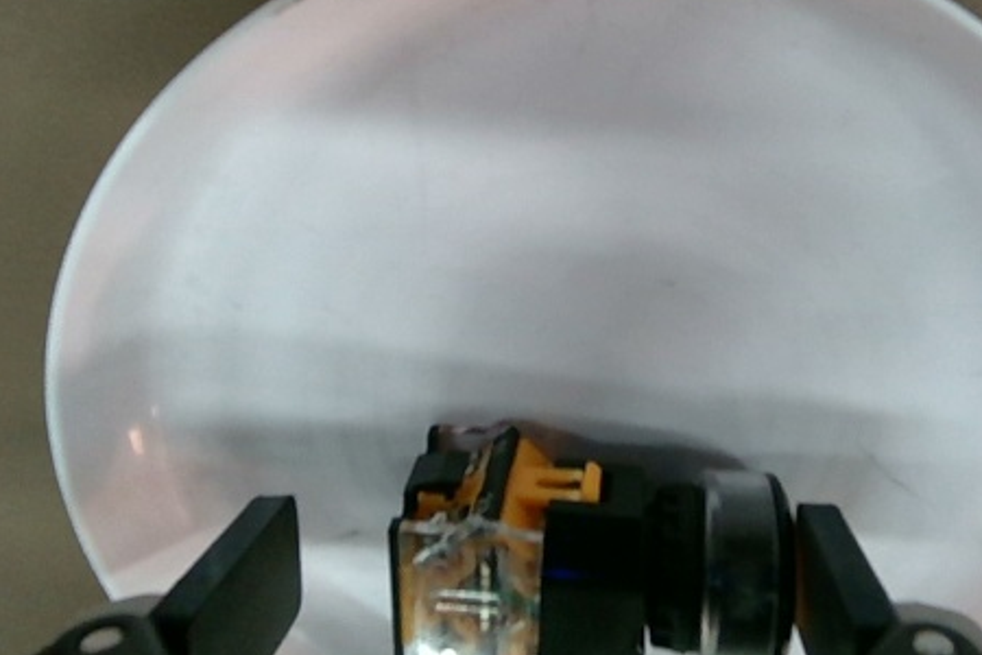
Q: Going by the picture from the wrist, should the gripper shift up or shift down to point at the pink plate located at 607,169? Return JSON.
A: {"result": "up"}
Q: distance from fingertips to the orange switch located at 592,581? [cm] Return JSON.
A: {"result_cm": 3.0}
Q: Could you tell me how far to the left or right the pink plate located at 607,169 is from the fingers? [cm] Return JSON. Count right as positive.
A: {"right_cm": 1.0}
